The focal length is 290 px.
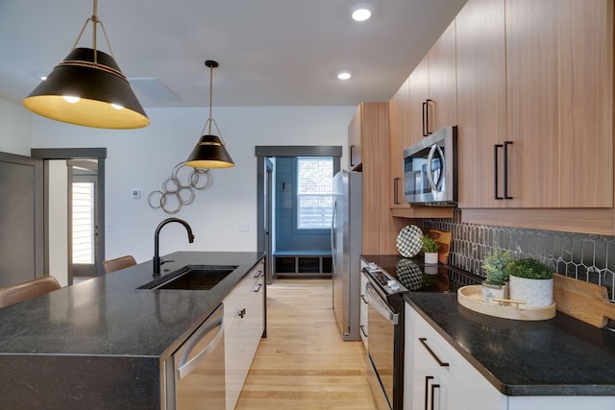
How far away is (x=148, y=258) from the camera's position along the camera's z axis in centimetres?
394

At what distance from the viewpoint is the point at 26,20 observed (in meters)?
2.07

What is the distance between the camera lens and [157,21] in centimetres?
209

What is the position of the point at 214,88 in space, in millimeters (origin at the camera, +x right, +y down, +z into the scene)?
(-1054, -1322, 3283)

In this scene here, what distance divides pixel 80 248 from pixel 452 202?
20.1 feet

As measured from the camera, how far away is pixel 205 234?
3.91 metres

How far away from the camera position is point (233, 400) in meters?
1.68

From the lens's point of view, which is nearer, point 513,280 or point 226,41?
point 513,280

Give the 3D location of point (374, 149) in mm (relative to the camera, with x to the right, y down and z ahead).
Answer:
(618, -516, 2674)

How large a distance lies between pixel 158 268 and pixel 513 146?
81.5 inches

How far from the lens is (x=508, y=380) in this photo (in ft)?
2.46

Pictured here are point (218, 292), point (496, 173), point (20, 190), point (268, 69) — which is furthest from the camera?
point (20, 190)

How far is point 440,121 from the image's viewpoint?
1610 millimetres

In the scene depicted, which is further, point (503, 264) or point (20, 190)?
point (20, 190)

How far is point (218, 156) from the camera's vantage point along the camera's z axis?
2.35 m

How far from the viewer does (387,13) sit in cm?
199

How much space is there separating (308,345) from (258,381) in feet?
2.11

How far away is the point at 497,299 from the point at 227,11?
7.58 ft

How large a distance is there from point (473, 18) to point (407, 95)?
2.84 ft

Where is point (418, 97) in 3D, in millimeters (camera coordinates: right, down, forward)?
(748, -726, 1947)

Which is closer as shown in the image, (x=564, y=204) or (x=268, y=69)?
(x=564, y=204)

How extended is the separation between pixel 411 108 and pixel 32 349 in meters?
2.28

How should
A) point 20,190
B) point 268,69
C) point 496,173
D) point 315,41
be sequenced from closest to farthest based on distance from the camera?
point 496,173, point 315,41, point 268,69, point 20,190
